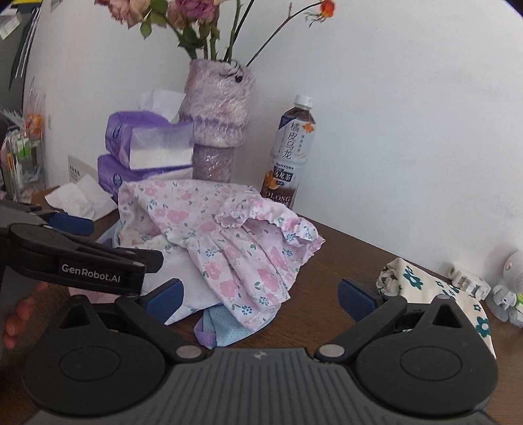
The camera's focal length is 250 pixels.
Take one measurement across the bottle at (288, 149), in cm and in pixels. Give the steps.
Actual span ≈ 5.7 cm
Endpoints: (273, 145), (307, 155)
Apparent span = √((307 − 273)² + (155 − 145)²) = 35 px
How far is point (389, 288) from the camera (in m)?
0.252
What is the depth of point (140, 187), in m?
0.263
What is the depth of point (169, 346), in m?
0.057
